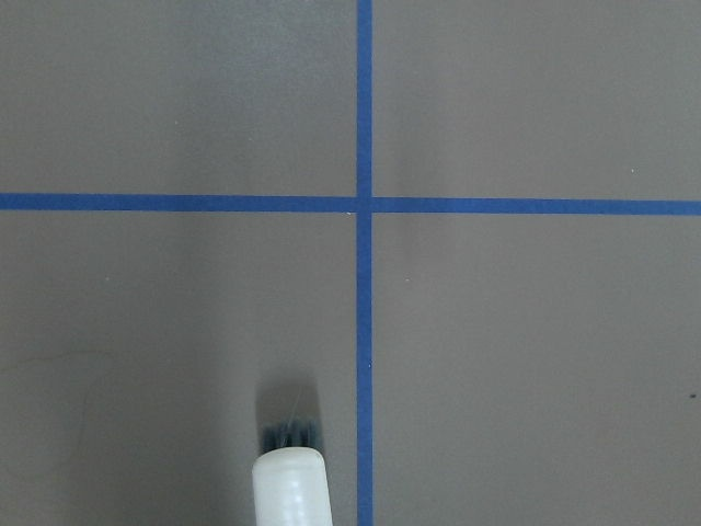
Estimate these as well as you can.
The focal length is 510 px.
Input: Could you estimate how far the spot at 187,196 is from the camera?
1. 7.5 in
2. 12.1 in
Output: 2. 12.1 in
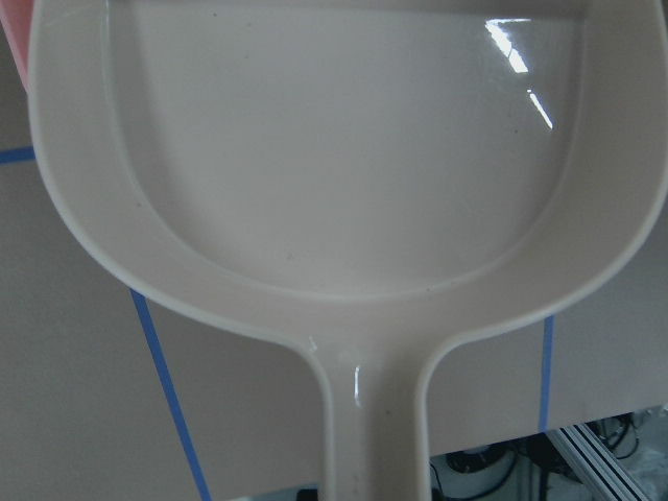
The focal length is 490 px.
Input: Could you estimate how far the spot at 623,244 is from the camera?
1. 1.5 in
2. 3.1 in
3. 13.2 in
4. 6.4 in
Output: 4. 6.4 in
